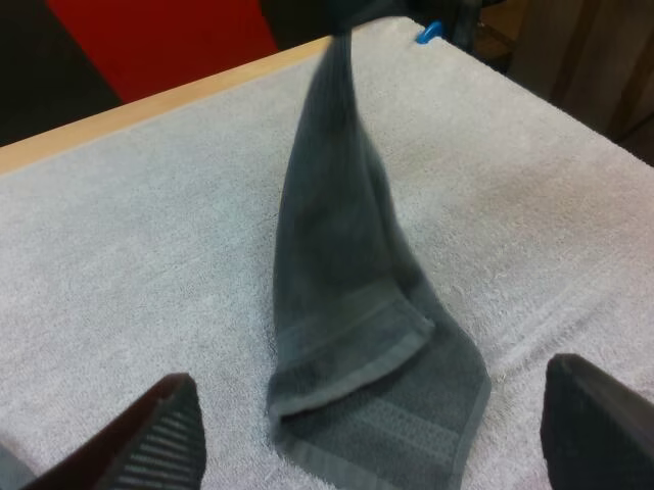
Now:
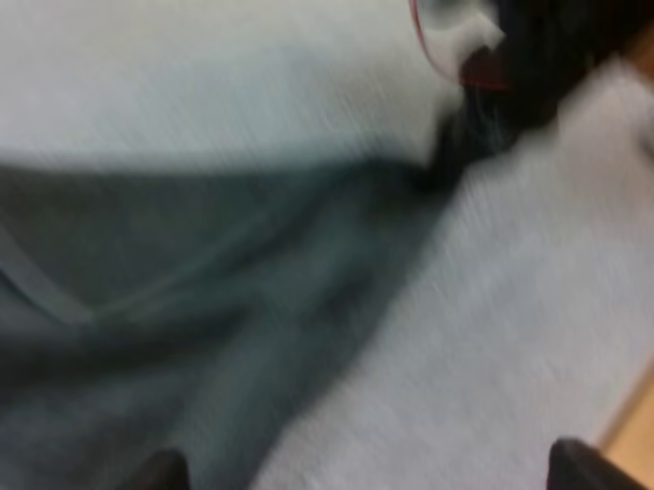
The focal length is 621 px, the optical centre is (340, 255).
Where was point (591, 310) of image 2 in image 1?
out of view
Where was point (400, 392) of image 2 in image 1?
out of view
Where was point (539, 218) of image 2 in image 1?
out of view
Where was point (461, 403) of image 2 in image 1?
out of view
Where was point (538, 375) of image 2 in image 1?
out of view
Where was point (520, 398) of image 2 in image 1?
out of view
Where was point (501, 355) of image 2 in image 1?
out of view
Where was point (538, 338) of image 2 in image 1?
out of view
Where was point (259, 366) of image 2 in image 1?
out of view
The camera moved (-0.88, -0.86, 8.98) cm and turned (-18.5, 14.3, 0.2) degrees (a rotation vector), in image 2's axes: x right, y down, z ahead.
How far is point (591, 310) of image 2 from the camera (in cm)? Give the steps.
In image 1: out of view, so can't triangulate
Depth ≈ 39.9 cm
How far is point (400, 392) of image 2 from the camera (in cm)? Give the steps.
In image 1: out of view, so can't triangulate
Depth ≈ 33.8 cm
